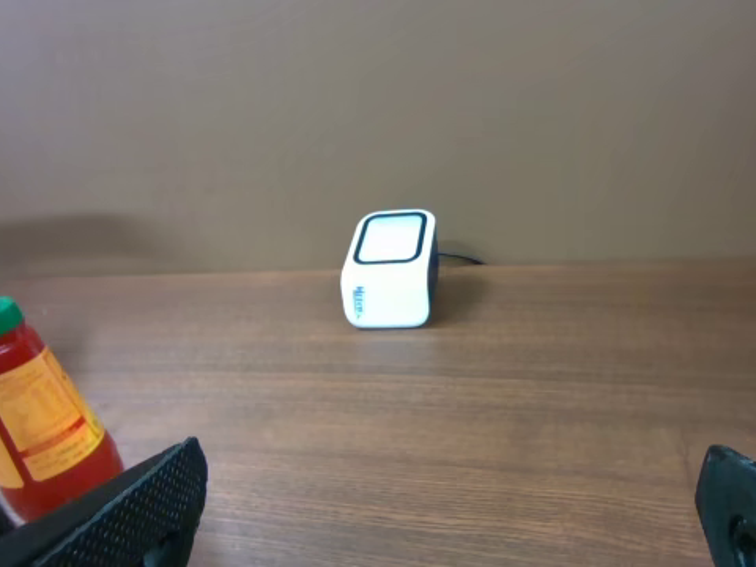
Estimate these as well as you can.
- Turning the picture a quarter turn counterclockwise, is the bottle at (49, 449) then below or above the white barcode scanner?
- Below
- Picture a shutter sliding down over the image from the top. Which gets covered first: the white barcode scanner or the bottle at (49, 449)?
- The white barcode scanner
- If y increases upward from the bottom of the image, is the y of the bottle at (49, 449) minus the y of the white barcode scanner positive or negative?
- Negative
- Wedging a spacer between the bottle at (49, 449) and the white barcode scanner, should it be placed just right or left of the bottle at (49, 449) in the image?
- Right
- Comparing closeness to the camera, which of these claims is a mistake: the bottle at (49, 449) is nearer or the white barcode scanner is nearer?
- The white barcode scanner is nearer
